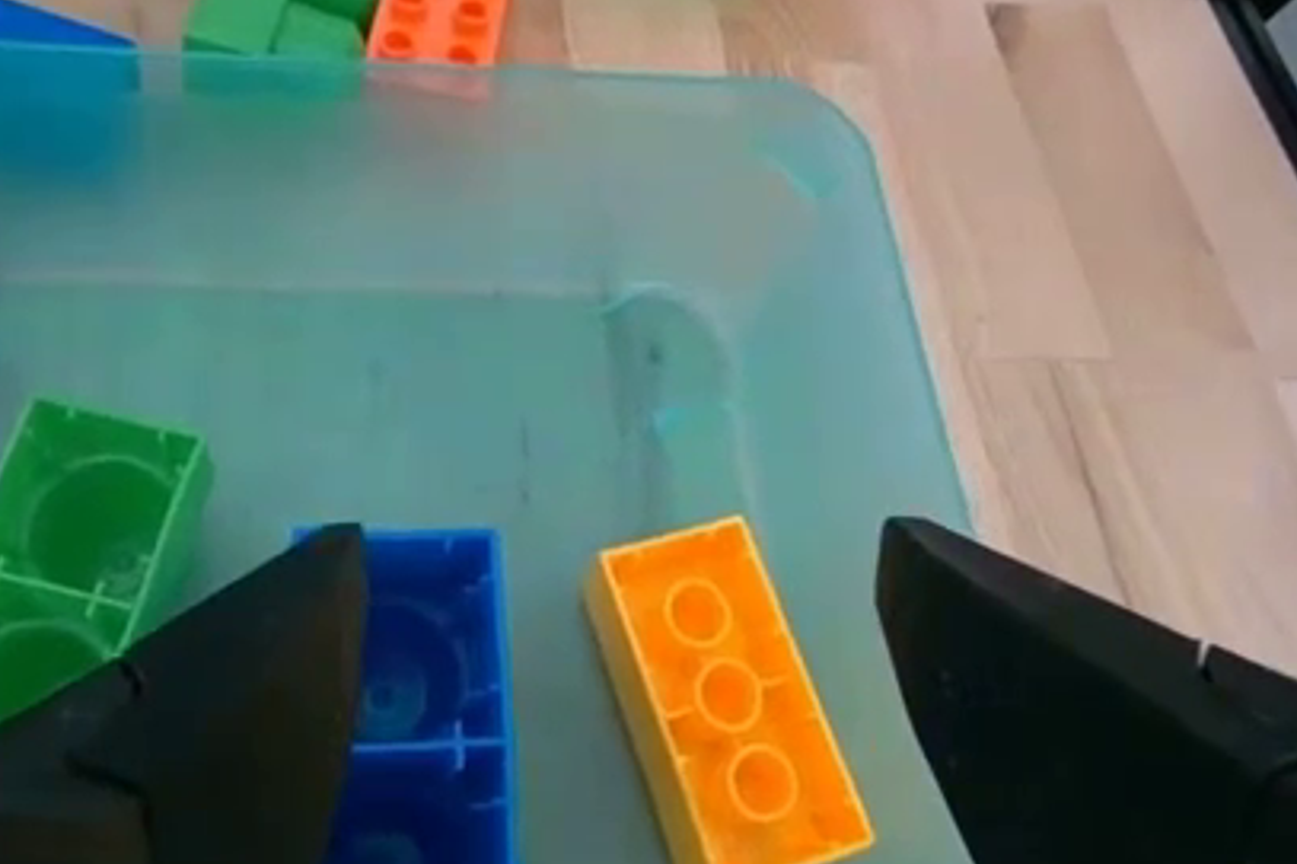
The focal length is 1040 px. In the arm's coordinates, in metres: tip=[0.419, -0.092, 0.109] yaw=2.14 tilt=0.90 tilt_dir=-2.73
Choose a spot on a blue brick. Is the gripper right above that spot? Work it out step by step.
Blue brick: at (425, 715)
Going straight down, the gripper lands at: (525, 680)
Error right in the picture ≈ -0.013 m
Error up in the picture ≈ -0.002 m
Picture right, in the arm's axes = (cos(yaw), sin(yaw)) = (cos(2.14), sin(2.14)) = (-0.539, 0.842)
Picture up, in the arm's axes = (-sin(yaw), cos(yaw)) = (-0.842, -0.539)
Move = error right × picture right + error up × picture up = -0.013 × (-0.539, 0.842) + (-0.002) × (-0.842, -0.539) = (0.009, -0.010) m
New position = tip + move = (0.419, -0.092) + (0.009, -0.010) = (0.428, -0.102) m
Length of the move = √(0.009² + (-0.010)²) = 0.013 m
Lined up (within 0.02 m)? 0.013 < 0.02, so yes
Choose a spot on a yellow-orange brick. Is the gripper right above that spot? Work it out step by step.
Yellow-orange brick: at (737, 706)
Going straight down, the gripper lands at: (525, 680)
Error right in the picture ≈ 0.046 m
Error up in the picture ≈ 0.006 m (measured parallel to the ground, though from here the point appears below the landing spot)
Picture right, in the arm's axes = (cos(yaw), sin(yaw)) = (cos(2.14), sin(2.14)) = (-0.539, 0.842)
Picture up, in the arm's axes = (-sin(yaw), cos(yaw)) = (-0.842, -0.539)
Move = error right × picture right + error up × picture up = 0.046 × (-0.539, 0.842) + 0.006 × (-0.842, -0.539) = (-0.030, 0.035) m
New position = tip + move = (0.419, -0.092) + (-0.030, 0.035) = (0.389, -0.057) m
Length of the move = √((-0.030)² + 0.035²) = 0.046 m
Lined up (within 0.02 m)? 0.046 ≥ 0.02, so no
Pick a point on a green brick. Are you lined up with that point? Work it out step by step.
Green brick: at (43, 585)
Going straight down, the gripper lands at: (525, 680)
Error right in the picture ≈ -0.076 m
Error up in the picture ≈ 0.017 m
Picture right, in the arm's axes = (cos(yaw), sin(yaw)) = (cos(2.14), sin(2.14)) = (-0.539, 0.842)
Picture up, in the arm's axes = (-sin(yaw), cos(yaw)) = (-0.842, -0.539)
Move = error right × picture right + error up × picture up = -0.076 × (-0.539, 0.842) + 0.017 × (-0.842, -0.539) = (0.027, -0.073) m
New position = tip + move = (0.419, -0.092) + (0.027, -0.073) = (0.446, -0.165) m
Length of the move = √(0.027² + (-0.073)²) = 0.078 m
Lined up (within 0.02 m)? 0.078 ≥ 0.02, so no
